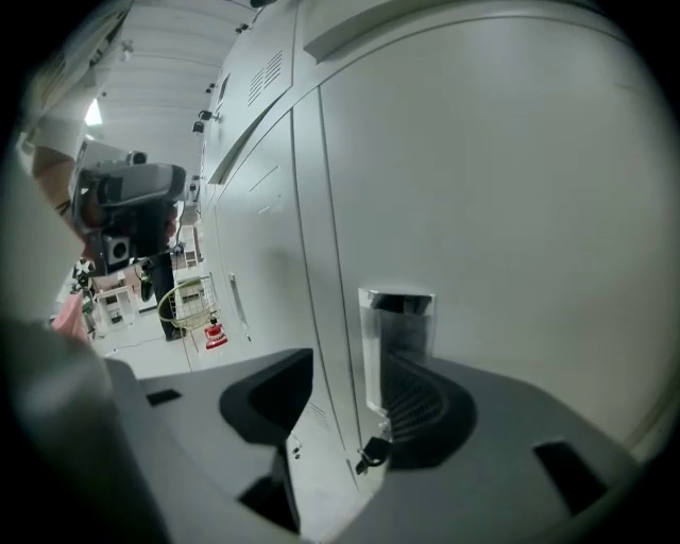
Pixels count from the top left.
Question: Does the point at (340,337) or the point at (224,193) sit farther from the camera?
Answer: the point at (224,193)

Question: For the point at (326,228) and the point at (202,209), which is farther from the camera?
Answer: the point at (202,209)

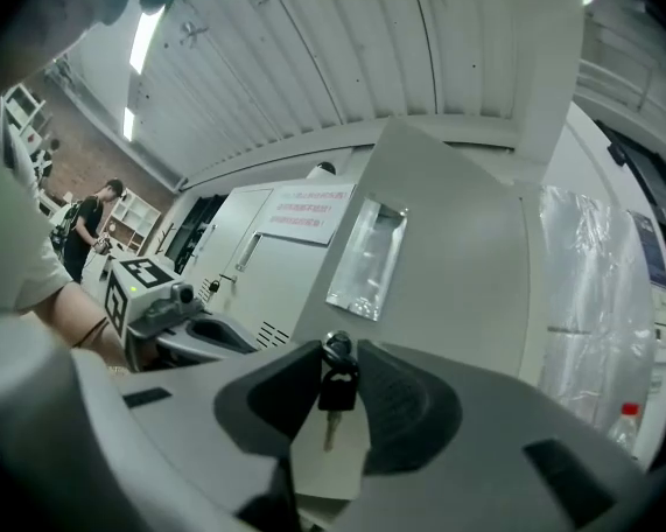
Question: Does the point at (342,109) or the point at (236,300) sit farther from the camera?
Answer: the point at (342,109)

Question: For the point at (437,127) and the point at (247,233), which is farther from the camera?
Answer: the point at (437,127)

